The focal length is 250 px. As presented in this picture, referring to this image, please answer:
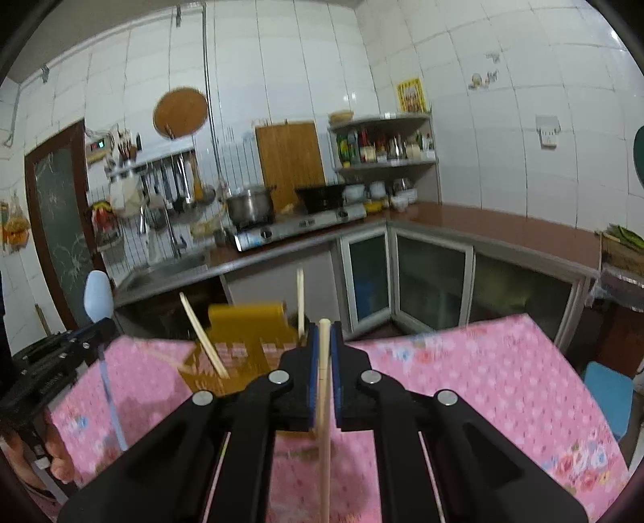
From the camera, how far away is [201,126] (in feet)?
4.049

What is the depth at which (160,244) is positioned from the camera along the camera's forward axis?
1.305 meters

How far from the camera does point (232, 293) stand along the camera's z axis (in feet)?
3.571

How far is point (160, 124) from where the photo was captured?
43.64 inches

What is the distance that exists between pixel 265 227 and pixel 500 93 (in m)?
1.505

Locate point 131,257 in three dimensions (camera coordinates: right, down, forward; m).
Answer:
(-1.227, -0.045, 1.247)

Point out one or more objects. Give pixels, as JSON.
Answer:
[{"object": "chopstick", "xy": [323, 402]}]

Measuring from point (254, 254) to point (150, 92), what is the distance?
1335 mm

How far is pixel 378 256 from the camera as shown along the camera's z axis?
1372mm

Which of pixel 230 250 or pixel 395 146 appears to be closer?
pixel 230 250

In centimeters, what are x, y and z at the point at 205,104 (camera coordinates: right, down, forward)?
(-73.4, -100.1, 119.2)

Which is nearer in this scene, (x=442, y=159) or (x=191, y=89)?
(x=191, y=89)

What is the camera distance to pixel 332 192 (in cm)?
135.0

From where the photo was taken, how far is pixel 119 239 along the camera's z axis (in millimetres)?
1131

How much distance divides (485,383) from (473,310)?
0.818m

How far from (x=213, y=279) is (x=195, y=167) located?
718 millimetres

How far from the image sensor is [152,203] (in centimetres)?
105.3

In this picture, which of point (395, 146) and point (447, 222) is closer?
point (447, 222)
